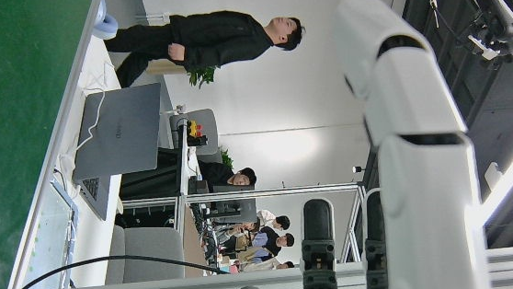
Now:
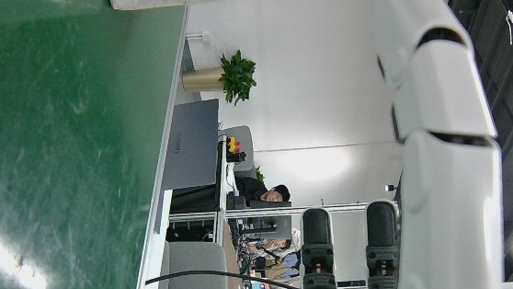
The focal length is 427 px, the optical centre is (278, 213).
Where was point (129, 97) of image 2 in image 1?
[2, 85]
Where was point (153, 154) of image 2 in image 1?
[44, 141]
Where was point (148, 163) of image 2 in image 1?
[34, 151]
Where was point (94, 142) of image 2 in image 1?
out of view
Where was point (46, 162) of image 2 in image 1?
out of view
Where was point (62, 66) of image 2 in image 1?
out of view
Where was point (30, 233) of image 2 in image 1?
out of view
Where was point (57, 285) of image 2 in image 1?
out of view
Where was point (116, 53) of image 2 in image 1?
out of view
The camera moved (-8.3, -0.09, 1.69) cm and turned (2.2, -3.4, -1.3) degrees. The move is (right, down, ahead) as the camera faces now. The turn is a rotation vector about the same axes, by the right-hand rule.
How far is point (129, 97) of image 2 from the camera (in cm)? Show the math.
Same point in image 1: (2, 85)
Lens distortion: small
Without the rotation = (2, 85) rotated by (-2.2, 3.4, 1.3) degrees = (42, 101)
Shift in x = 42 - 129 = -87 px
Pixels from centre = 42 - 278 = -236 px
Depth = (focal length * move right - pixels from centre * move ahead) / shift = (427 * (-8.3) - (-236) * 1.69) / (-87) = (-3544.1 - (-398.84)) / (-87) = -3145.26 / (-87) = 36.2 cm
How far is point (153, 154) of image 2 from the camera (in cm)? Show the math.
Same point in image 1: (44, 141)
Lens distortion: small
Without the rotation = (44, 141) rotated by (-2.2, 3.4, 1.3) degrees = (79, 155)
Shift in x = 79 - 153 = -74 px
Pixels from centre = 79 - 278 = -199 px
Depth = (focal length * move right - pixels from centre * move ahead) / shift = (427 * (-8.3) - (-199) * 1.69) / (-74) = (-3544.1 - (-336.31)) / (-74) = -3207.79 / (-74) = 43.3 cm
